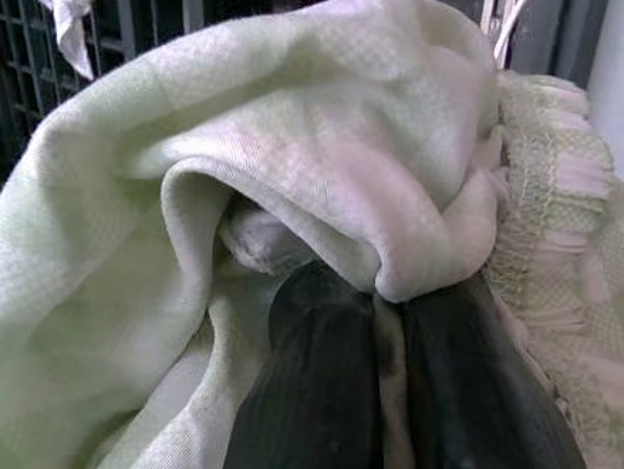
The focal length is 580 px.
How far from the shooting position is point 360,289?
0.07 metres

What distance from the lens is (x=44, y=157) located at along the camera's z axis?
0.07 metres

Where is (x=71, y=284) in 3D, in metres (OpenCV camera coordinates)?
(-0.035, 0.007, 0.085)

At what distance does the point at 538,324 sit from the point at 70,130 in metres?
0.07

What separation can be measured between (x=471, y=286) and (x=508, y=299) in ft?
0.07

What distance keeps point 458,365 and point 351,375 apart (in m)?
0.01

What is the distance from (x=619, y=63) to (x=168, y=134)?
0.71m

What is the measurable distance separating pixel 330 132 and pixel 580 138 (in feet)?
0.17

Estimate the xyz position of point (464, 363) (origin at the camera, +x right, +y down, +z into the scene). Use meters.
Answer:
(0.017, 0.014, 0.063)

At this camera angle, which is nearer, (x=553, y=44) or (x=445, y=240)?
(x=445, y=240)

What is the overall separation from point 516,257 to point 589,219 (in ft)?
0.04

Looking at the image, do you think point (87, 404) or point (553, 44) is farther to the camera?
point (553, 44)

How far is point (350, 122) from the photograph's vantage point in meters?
0.08

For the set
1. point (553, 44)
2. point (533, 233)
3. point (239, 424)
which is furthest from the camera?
point (553, 44)

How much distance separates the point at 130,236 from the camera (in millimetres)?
87

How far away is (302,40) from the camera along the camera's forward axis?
0.07 meters

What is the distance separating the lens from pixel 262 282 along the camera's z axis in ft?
0.29

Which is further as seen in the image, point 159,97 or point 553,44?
point 553,44

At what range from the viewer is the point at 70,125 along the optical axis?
2.86 inches

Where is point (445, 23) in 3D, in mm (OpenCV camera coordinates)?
(22, -34, 93)

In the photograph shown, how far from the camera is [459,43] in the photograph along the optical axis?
0.309 feet

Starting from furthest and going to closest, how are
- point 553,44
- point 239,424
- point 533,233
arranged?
point 553,44 → point 533,233 → point 239,424

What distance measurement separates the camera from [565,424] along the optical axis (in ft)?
0.20
